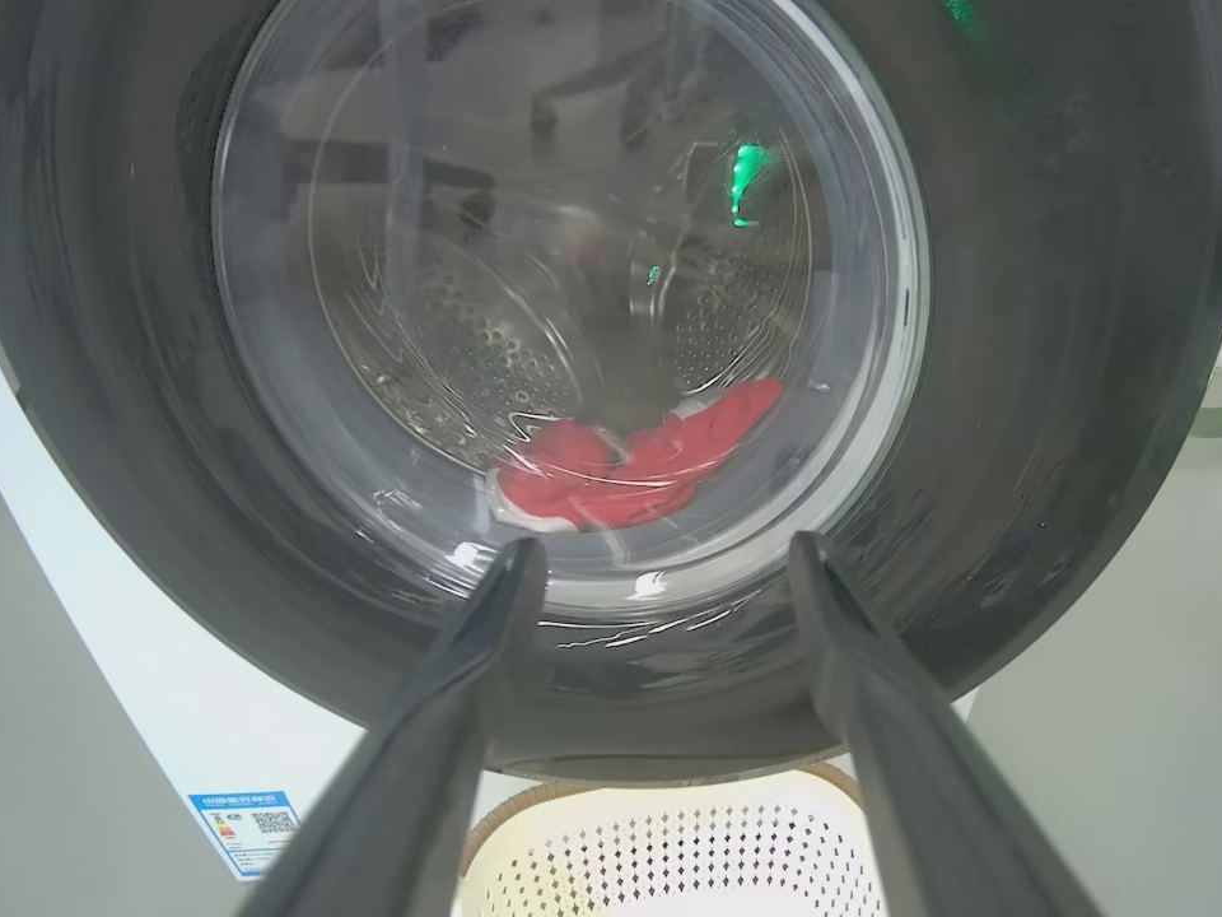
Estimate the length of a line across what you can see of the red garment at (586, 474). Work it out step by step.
Actual size ≈ 15.5 cm
Endpoints: (503, 492), (736, 444)
Size in the image = √((736 - 503)² + (492 - 444)²) = 238 px
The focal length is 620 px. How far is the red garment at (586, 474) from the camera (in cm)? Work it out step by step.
Distance from the camera = focal length × actual size / size in the image = 620 × 15.5 / 238 = 40.4 cm
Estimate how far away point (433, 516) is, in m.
0.372
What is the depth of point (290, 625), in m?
0.339
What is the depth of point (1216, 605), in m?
0.875
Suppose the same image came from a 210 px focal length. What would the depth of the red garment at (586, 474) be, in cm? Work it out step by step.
Distance from the camera = focal length × actual size / size in the image = 210 × 15.5 / 238 = 13.7 cm
